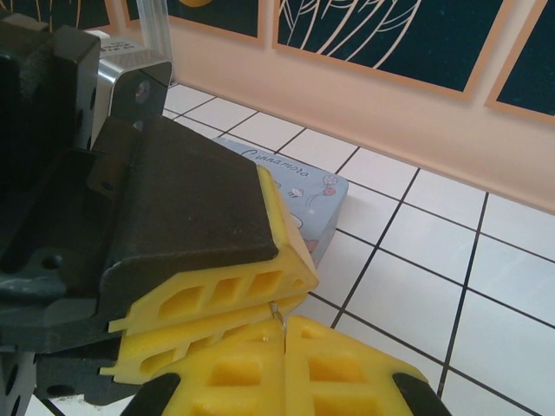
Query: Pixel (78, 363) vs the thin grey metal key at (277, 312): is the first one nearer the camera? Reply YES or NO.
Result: YES.
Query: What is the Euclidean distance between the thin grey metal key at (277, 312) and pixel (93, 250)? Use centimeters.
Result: Roughly 5.7 cm in a straight line.
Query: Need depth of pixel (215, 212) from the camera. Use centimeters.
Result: 7.9 cm or so.
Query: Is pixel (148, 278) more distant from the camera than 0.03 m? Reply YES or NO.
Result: YES.
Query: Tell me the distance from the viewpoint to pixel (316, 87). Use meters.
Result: Roughly 0.591 m.
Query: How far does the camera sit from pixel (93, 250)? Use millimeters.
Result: 69 mm or so.
